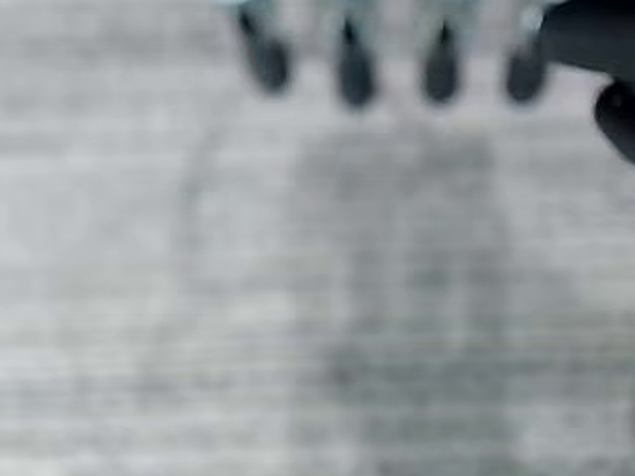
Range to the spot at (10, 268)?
Approximately 31.4 cm.

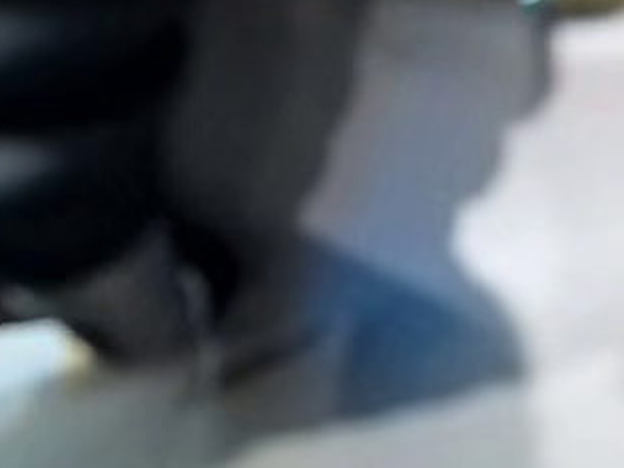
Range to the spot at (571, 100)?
Approximately 9.4 cm.

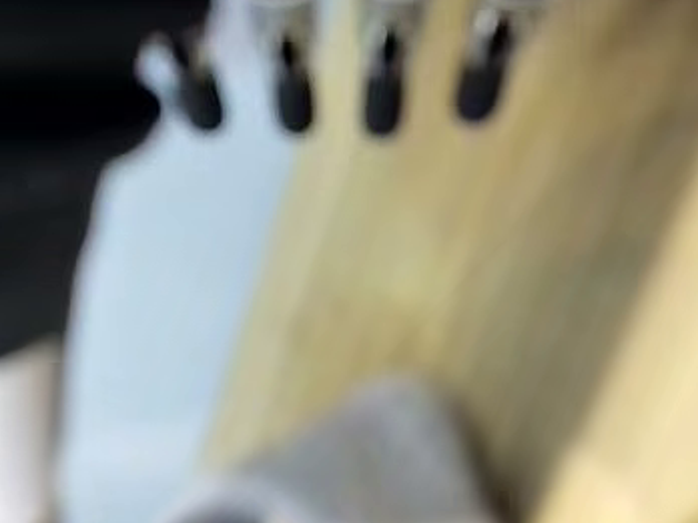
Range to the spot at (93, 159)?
Approximately 6.2 cm.

